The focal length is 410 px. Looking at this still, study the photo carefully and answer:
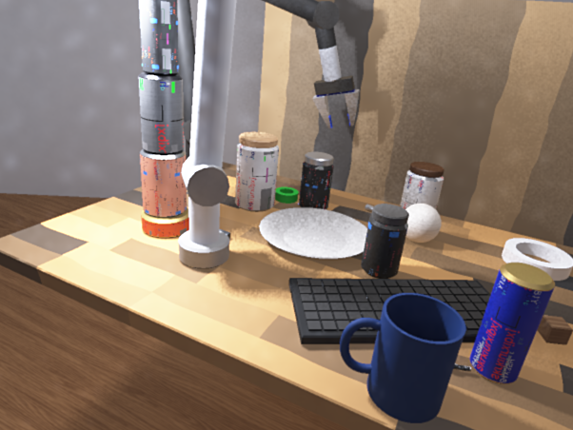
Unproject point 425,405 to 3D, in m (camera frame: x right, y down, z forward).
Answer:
(0.136, 0.186, 0.404)

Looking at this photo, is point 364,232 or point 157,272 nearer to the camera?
point 157,272

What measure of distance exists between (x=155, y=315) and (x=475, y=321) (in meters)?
0.419

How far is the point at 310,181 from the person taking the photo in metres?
0.846

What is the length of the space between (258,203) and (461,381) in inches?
19.62

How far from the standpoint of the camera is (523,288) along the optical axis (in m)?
0.420

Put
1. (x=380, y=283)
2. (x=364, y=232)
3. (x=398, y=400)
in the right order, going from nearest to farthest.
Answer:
(x=398, y=400) → (x=380, y=283) → (x=364, y=232)

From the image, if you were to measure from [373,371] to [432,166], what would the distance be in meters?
0.551

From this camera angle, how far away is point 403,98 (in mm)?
1124

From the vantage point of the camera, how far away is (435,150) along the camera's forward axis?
1.131 m

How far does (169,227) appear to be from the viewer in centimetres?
70.8

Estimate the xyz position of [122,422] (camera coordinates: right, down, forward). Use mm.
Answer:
(-552, 699, 1400)

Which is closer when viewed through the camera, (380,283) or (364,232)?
(380,283)

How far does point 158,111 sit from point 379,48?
0.712 meters

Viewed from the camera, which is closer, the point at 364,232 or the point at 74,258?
the point at 74,258

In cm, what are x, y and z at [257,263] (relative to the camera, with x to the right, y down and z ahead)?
(-4.7, 7.8, 66.9)

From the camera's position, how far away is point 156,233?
70.9 cm

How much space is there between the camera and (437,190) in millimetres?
854

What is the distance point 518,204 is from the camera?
1082mm

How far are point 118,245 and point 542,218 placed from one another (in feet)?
3.330

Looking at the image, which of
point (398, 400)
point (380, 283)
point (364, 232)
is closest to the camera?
point (398, 400)

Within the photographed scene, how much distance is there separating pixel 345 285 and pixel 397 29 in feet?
2.566

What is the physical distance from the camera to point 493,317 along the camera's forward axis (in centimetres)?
45.2
